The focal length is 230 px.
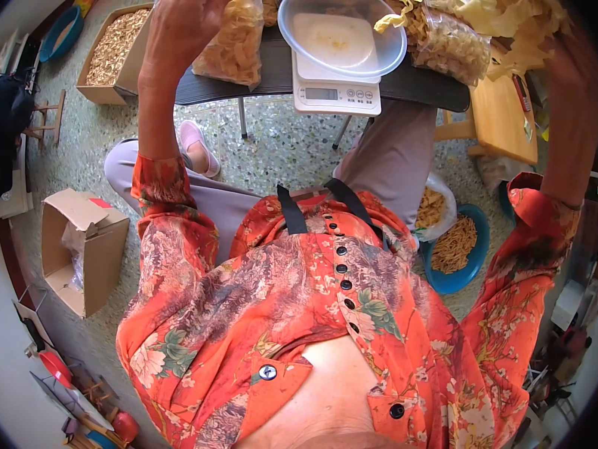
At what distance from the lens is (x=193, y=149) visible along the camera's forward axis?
69.3cm

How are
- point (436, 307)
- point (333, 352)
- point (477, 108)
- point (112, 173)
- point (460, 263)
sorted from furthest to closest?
point (460, 263), point (477, 108), point (112, 173), point (436, 307), point (333, 352)

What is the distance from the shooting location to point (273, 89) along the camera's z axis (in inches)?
12.11

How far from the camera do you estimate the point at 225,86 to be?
0.967 feet

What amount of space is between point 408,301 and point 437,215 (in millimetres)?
741

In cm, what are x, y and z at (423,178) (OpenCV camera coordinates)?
(25.0, -9.1, 40.6)

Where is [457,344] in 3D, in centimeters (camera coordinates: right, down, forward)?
(15.9, 11.9, 16.4)

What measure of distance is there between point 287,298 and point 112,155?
401mm

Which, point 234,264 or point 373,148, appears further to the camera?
point 373,148

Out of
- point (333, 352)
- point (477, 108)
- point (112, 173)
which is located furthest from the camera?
point (477, 108)

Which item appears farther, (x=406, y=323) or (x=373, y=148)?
(x=373, y=148)

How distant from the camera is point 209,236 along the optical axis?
1.026ft

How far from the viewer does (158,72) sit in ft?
0.488

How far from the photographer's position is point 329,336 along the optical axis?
0.163 metres

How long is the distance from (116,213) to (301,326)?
0.892 meters

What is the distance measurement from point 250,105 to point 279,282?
73.8 centimetres

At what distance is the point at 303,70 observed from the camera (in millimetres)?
266

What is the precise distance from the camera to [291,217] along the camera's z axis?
1.296 ft

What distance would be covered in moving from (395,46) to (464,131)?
0.438 m

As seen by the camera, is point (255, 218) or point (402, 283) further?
point (255, 218)

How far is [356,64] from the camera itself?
0.270 m

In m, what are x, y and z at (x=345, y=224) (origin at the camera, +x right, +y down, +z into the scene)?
(0.075, 0.001, 0.364)

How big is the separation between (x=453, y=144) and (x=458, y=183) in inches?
7.66
